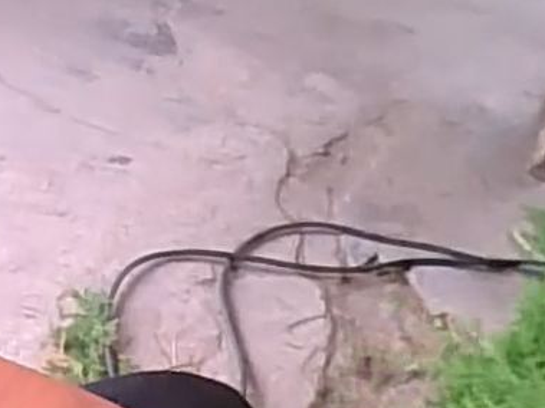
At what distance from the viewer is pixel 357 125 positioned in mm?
1326

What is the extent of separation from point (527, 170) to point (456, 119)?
12.7 centimetres

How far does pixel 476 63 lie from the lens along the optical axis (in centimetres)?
147.3

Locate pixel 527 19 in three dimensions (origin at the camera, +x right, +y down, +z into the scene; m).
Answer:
(0.443, -0.331, 1.616)

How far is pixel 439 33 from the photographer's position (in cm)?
153.1

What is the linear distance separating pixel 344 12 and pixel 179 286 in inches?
26.03

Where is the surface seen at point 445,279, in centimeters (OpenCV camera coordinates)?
(20.0, 8.6, 110.9)

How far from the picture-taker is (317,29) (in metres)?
1.48

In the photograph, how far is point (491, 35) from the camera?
1.57 metres

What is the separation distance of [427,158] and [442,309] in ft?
0.80

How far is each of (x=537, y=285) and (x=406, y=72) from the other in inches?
17.65

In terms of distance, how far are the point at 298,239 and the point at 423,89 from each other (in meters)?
0.41

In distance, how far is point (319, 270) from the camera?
1.07m

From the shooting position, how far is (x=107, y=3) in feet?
4.58

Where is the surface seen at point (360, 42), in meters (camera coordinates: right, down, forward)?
(0.142, -0.271, 1.481)

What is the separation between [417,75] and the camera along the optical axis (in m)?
1.41

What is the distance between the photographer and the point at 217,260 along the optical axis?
3.451 ft
